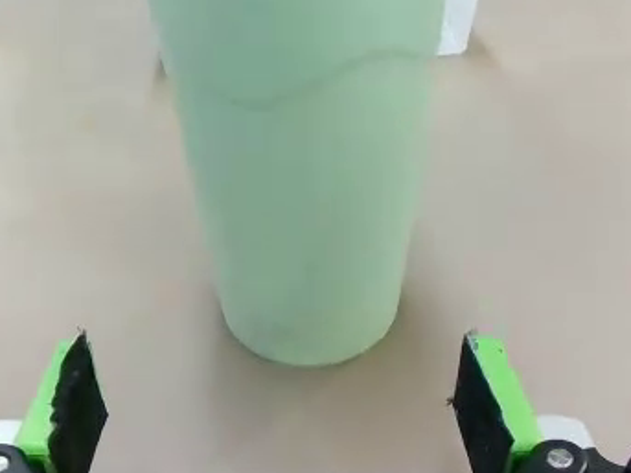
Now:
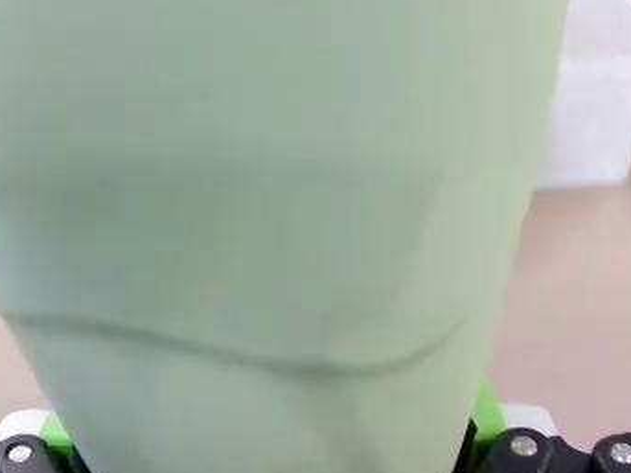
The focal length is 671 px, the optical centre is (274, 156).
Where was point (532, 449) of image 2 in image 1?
on the gripper
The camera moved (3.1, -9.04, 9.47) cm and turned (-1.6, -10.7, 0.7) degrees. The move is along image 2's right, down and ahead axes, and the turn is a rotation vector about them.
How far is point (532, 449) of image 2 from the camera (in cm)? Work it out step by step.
In image 1: it moves with the camera, so can't triangulate
Estimated depth ≈ 9.2 cm
